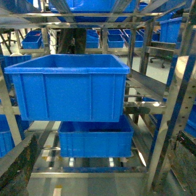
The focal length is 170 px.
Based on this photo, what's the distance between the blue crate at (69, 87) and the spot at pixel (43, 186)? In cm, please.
87.9

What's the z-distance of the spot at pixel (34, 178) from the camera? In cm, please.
108.6

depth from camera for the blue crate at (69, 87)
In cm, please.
47.1

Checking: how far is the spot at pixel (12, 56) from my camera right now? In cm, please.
97.2

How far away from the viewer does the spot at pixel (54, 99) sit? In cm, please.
48.7

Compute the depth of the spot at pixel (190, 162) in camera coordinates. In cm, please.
9.3

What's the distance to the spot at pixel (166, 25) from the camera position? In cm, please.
119.2

